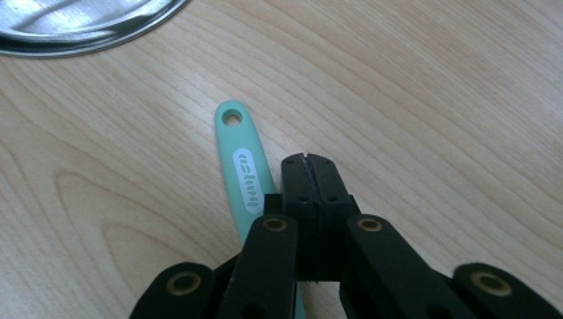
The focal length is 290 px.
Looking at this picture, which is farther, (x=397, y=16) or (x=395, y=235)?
(x=397, y=16)

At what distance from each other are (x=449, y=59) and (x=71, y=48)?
0.171 meters

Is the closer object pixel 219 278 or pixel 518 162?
pixel 219 278

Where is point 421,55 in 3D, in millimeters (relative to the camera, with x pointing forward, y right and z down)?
(137, 67, -50)

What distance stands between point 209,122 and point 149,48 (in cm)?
4.5

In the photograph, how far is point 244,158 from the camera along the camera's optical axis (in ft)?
0.367

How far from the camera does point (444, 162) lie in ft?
0.401

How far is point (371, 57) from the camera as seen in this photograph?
5.29 inches

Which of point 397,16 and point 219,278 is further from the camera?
point 397,16

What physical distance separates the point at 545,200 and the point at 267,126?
121 millimetres

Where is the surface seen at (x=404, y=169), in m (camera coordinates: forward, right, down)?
(0.120, 0.051, 0.004)

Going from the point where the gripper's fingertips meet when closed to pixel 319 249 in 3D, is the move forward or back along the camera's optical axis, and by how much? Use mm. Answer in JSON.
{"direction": "back", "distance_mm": 35}

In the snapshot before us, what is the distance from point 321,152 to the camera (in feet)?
0.393

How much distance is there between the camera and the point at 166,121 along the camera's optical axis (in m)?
0.119

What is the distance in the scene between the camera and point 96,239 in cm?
10.4

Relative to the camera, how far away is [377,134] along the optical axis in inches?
4.87

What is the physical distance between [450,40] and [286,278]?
14.4cm

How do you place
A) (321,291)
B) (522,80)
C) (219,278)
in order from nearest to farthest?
(219,278), (321,291), (522,80)

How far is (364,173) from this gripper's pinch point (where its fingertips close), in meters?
0.026

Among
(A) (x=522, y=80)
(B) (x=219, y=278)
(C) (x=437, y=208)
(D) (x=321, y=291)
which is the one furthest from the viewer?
(A) (x=522, y=80)

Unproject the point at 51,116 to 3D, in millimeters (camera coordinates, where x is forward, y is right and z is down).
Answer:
(115, -92, -17)

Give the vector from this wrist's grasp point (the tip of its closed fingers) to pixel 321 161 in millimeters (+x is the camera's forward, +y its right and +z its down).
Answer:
(-13, 5, -6)

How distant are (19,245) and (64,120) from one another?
48mm

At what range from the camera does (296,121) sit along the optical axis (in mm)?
123

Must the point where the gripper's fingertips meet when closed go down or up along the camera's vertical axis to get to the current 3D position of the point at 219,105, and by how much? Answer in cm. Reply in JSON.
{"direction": "up", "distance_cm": 2.9}

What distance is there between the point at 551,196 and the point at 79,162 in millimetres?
193

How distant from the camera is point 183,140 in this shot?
117 millimetres
